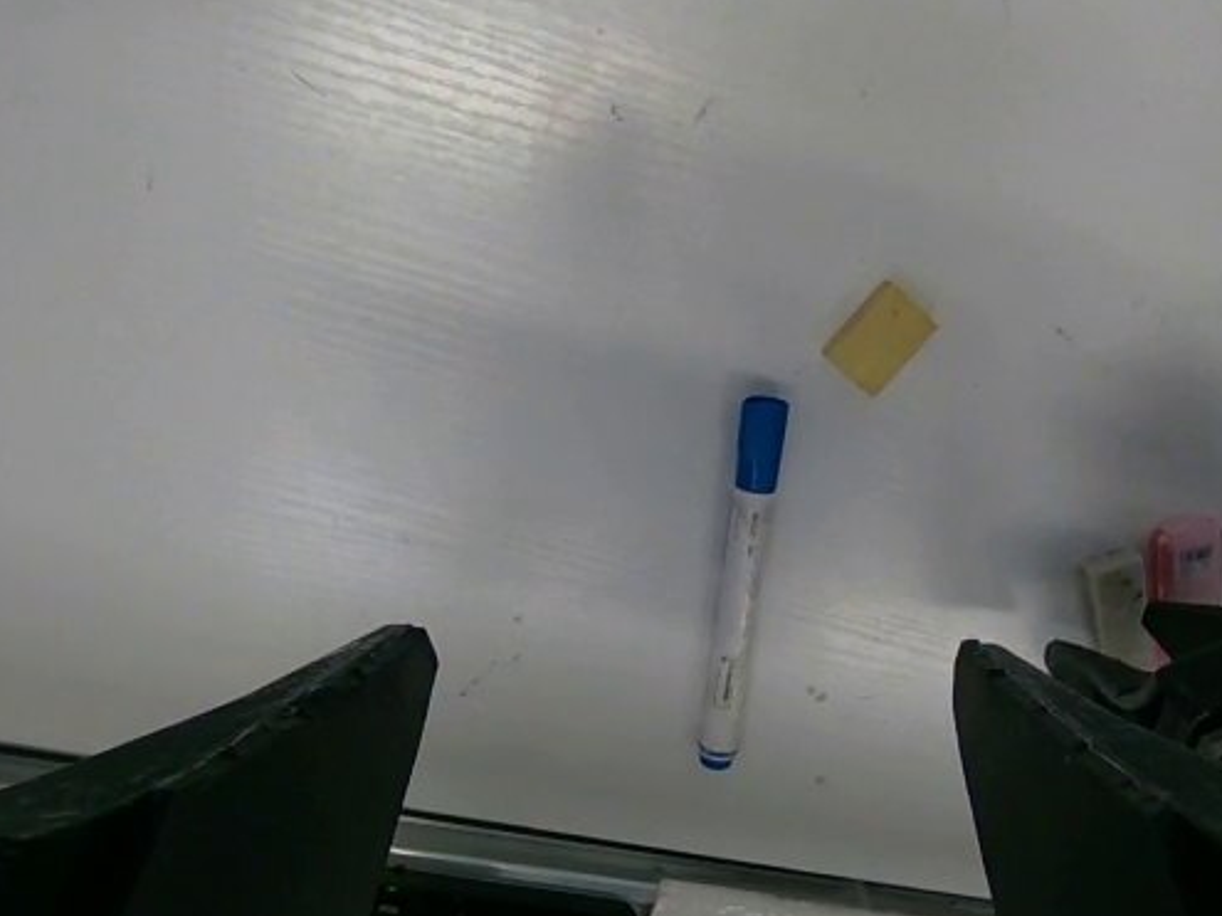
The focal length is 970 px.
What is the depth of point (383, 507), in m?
0.329
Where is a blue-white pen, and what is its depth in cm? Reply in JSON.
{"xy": [761, 428], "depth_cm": 32.3}
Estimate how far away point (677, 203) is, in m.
0.304
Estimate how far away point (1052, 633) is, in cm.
38.0
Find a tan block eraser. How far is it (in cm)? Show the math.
Location: (887, 329)
Endpoints: (847, 376), (912, 302)
Size in the image = sqrt((912 - 847)^2 + (376 - 302)^2) = 98 px
True size ≈ 3.2 cm
Depth = focal length * true size / size in the image = 970 * 3.2 / 98 = 31.7 cm
